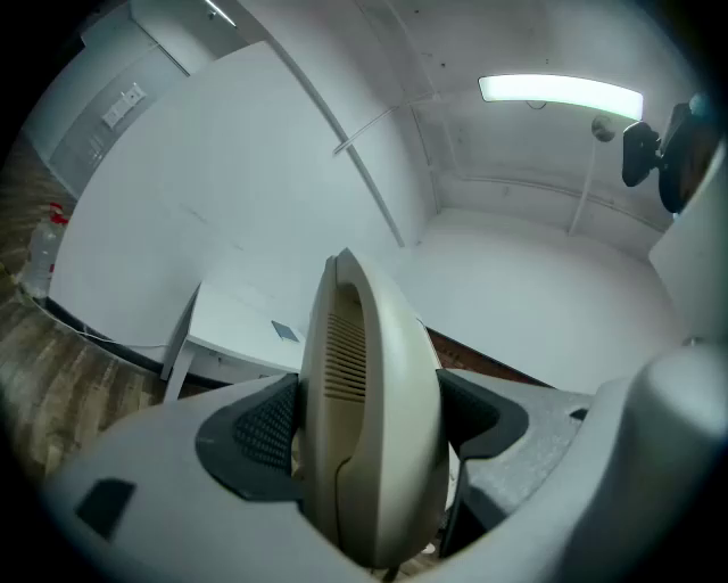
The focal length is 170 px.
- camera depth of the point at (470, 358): 1.42 m.
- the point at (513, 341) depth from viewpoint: 1.22 m.
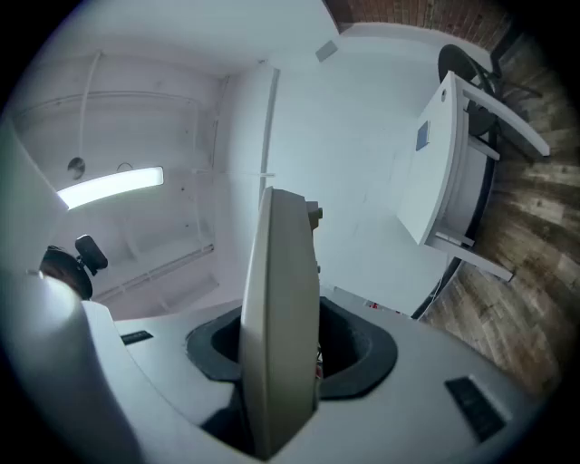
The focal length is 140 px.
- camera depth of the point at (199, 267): 2.65 m.
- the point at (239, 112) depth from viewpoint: 1.38 m.
